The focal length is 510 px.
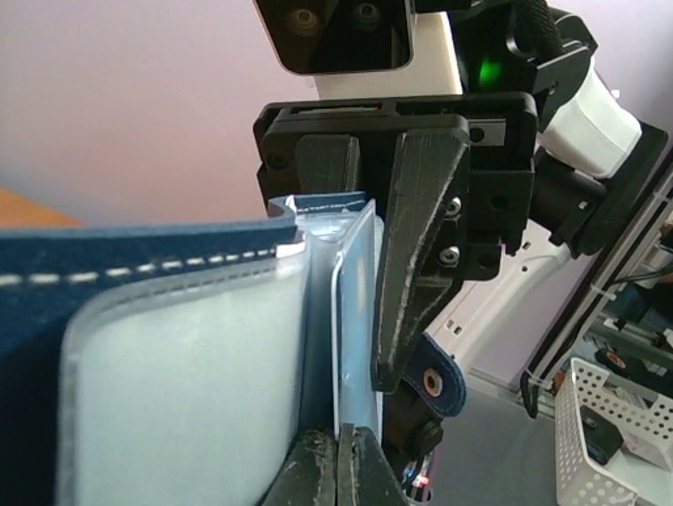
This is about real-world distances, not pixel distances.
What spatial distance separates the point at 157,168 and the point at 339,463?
79.5 centimetres

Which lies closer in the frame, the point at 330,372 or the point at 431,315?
the point at 330,372

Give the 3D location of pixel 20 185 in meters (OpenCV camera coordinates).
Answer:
(-0.529, -0.113, 0.850)

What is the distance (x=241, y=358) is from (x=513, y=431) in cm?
77.8

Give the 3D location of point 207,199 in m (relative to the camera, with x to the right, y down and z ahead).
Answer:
(-0.203, -0.083, 0.808)

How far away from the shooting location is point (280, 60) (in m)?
0.160

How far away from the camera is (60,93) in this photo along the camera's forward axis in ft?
2.571

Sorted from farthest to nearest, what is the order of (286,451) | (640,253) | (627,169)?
(640,253)
(627,169)
(286,451)

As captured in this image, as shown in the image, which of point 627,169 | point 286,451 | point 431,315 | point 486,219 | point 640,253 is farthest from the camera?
point 640,253

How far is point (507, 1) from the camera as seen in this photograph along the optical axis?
0.806ft

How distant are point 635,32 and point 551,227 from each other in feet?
1.138

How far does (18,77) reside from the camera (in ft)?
2.576

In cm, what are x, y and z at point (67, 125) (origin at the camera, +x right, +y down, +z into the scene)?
(-42.1, -19.9, 80.0)

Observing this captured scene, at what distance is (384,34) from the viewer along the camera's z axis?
0.147 metres

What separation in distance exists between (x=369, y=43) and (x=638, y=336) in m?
1.353

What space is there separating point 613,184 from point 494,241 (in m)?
0.311

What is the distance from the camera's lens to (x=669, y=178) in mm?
680

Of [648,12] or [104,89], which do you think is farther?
[104,89]

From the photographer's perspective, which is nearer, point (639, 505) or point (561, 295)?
point (639, 505)

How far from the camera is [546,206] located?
0.464m

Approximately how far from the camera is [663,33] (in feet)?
2.094

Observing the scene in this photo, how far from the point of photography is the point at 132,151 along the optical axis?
2.621ft

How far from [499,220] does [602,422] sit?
76.1cm
